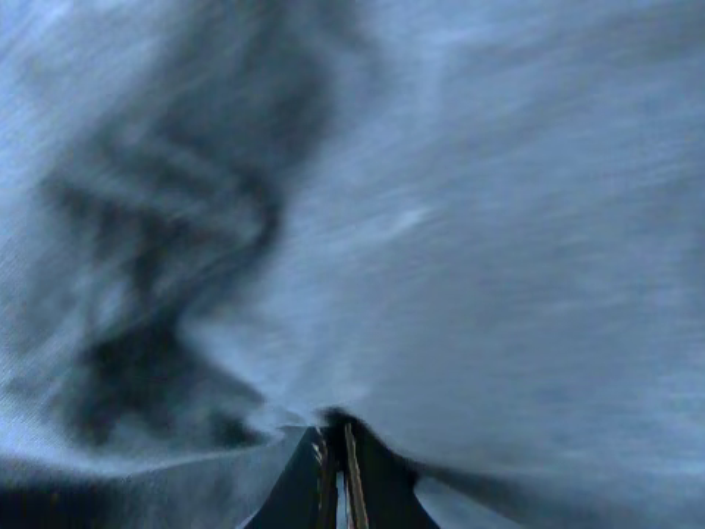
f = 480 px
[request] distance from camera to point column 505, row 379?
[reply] 86 mm.
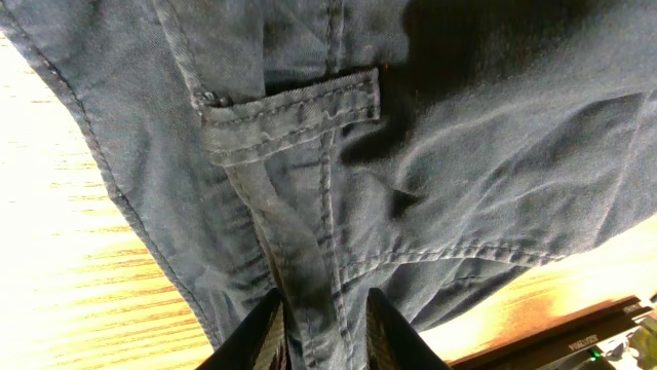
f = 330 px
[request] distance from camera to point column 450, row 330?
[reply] 252 mm.
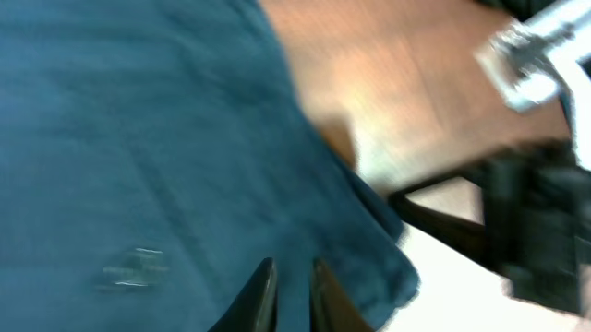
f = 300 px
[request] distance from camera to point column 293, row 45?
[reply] 228 mm.
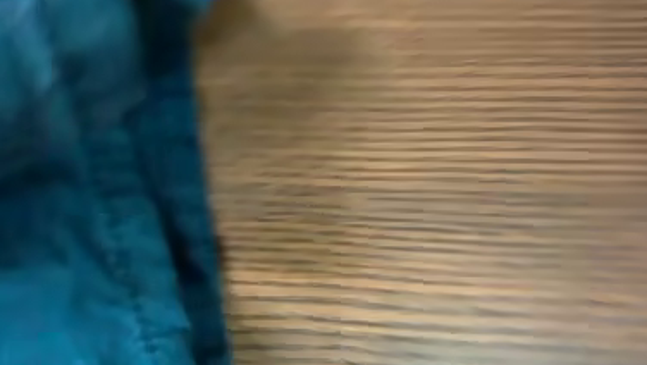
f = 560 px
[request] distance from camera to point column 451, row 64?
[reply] 132 mm.
